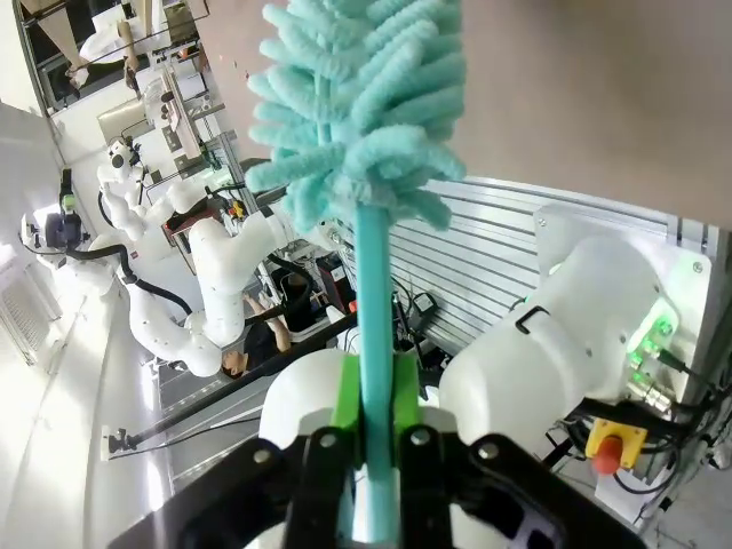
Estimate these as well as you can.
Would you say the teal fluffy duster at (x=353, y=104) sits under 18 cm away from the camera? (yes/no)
yes
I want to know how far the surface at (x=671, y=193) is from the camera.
Close to 19.8 cm.
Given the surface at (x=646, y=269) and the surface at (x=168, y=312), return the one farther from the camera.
The surface at (x=168, y=312), by depth.
